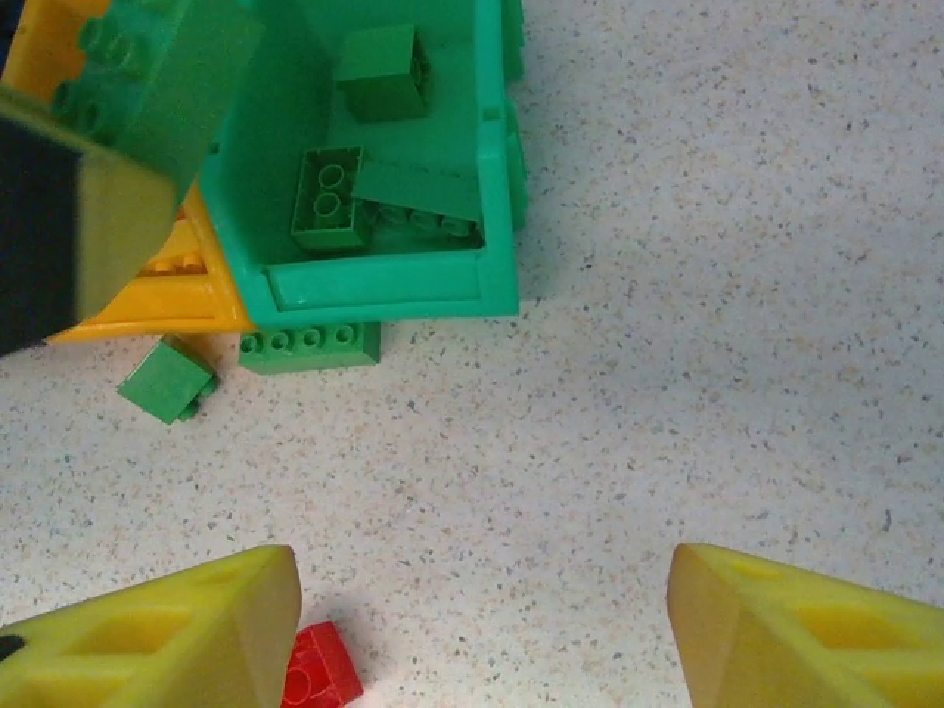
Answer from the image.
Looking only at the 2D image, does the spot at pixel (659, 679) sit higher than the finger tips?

No.

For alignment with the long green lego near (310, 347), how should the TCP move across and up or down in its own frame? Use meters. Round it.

Left: 0.08 meters and down: 0.04 meters.

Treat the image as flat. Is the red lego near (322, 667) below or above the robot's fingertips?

Below.

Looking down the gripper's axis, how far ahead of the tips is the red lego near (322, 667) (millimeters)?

76 millimeters.

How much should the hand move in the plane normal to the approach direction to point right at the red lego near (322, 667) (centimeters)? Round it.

Left: 6 centimeters and down: 13 centimeters.

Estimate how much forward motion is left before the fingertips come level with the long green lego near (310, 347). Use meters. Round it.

0.17 meters.

